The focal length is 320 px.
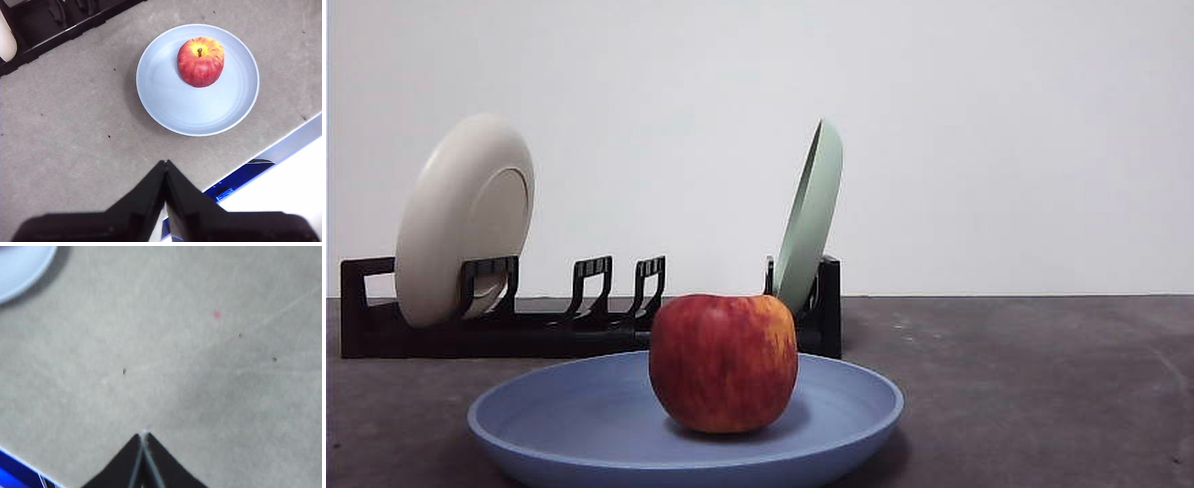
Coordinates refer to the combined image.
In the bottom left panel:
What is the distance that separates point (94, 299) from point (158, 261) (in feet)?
0.30

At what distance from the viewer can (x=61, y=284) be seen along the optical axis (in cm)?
33.5

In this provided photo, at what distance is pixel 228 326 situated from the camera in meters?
0.39

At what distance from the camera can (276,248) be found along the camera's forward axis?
428 millimetres

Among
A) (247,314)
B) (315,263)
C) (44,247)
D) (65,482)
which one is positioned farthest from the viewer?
(315,263)

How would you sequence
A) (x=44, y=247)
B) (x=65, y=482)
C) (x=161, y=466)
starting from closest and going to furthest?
(x=161, y=466) < (x=65, y=482) < (x=44, y=247)

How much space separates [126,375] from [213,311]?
13.2 centimetres

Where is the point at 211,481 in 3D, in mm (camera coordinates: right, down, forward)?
(55, 123, 342)

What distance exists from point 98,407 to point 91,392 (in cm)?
1.7

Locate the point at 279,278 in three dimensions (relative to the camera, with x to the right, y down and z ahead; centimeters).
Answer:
(15.0, -11.3, 42.1)

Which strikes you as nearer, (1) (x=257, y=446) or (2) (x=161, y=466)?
(2) (x=161, y=466)

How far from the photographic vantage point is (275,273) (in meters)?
0.42

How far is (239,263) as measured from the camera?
1.335 ft

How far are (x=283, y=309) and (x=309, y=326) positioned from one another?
0.133 ft

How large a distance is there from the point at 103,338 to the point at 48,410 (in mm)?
94

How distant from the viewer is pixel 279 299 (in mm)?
414

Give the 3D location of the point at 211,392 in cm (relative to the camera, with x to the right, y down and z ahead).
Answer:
(5.6, 3.0, 36.2)

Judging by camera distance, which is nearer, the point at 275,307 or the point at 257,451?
the point at 257,451

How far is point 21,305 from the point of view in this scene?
318 millimetres

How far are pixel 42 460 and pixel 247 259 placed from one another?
1.095 feet

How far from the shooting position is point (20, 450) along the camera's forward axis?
291mm

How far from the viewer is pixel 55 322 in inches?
12.81

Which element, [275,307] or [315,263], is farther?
[315,263]
